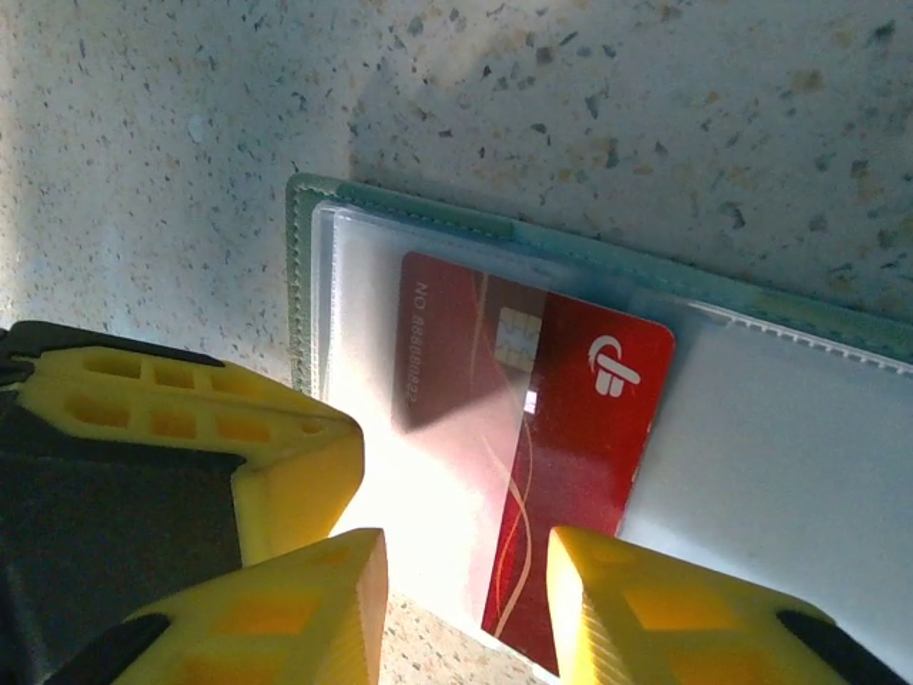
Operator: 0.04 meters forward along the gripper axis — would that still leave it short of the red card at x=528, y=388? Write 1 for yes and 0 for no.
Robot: 0
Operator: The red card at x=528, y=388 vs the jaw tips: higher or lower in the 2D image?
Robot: higher
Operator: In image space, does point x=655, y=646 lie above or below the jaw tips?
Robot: below
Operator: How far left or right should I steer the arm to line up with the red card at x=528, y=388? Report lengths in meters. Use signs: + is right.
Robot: +0.012
